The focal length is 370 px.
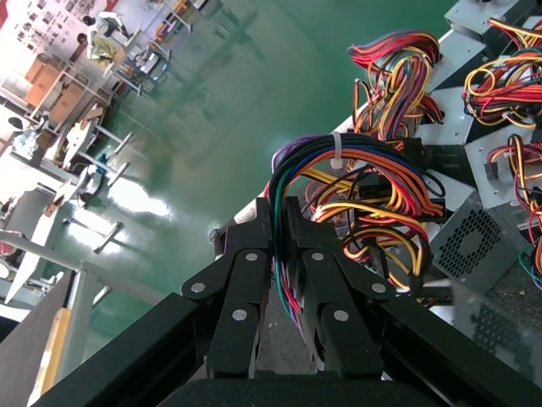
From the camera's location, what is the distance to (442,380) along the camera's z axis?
3.40 inches

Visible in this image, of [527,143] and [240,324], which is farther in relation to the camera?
[527,143]

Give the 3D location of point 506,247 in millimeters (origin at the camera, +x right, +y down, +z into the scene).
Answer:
(276, 52, 442)

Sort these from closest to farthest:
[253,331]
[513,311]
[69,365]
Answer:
[253,331]
[513,311]
[69,365]

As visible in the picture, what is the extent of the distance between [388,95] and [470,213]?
183 millimetres

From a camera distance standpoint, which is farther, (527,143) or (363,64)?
(363,64)

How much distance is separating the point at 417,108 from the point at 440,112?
1.13 inches

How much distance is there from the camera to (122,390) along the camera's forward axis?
0.08 meters

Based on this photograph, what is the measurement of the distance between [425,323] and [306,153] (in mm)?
96

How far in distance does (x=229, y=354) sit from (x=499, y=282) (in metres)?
0.48

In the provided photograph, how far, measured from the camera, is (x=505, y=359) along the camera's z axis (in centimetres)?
42.1

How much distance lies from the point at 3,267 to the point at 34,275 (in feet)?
2.14

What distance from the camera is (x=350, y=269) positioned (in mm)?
119

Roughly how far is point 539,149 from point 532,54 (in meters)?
0.10

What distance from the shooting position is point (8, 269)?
3.46m

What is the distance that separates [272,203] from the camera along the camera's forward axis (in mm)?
165

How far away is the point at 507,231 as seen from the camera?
395 mm

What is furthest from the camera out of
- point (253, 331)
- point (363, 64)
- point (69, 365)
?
point (69, 365)

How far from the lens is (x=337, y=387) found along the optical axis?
0.07m

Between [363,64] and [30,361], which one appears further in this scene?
[30,361]

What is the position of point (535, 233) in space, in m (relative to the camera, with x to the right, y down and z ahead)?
(0.280, 0.032, 0.398)

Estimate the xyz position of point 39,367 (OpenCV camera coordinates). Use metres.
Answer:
(-0.490, 0.347, 0.749)

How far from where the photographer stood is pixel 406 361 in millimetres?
97
